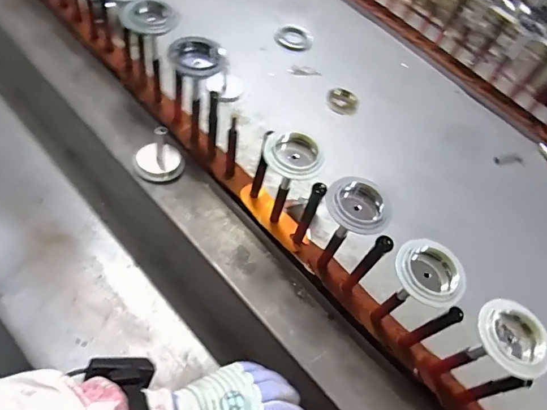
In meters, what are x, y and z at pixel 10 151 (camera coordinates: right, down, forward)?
(-0.540, -0.110, 0.834)

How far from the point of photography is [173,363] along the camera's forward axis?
689 mm

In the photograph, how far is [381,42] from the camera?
966 mm

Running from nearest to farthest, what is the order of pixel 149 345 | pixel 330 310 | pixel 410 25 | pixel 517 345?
pixel 517 345 → pixel 330 310 → pixel 149 345 → pixel 410 25

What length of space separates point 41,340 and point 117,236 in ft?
0.716

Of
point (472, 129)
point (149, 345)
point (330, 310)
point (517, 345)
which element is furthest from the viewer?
point (472, 129)

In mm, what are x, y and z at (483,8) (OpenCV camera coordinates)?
(450, -421, 876)

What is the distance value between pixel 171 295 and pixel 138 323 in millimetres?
74

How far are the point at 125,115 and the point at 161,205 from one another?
208 mm

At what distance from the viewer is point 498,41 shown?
0.862 metres

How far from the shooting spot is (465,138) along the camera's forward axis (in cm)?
85.3

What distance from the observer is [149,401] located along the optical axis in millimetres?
405

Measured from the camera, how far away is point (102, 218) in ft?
2.659

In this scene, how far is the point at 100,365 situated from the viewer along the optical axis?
431 millimetres

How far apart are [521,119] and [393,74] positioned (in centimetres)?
29.8

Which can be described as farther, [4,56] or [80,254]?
[4,56]

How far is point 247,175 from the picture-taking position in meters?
0.680

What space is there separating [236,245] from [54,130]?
559 millimetres

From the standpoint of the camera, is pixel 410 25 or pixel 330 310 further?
pixel 410 25

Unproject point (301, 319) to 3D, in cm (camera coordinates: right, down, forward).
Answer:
(4.2, 17.0, 60.1)

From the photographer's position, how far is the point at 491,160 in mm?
849

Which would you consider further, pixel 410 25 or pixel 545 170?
pixel 410 25

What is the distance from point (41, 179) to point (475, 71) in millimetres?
970
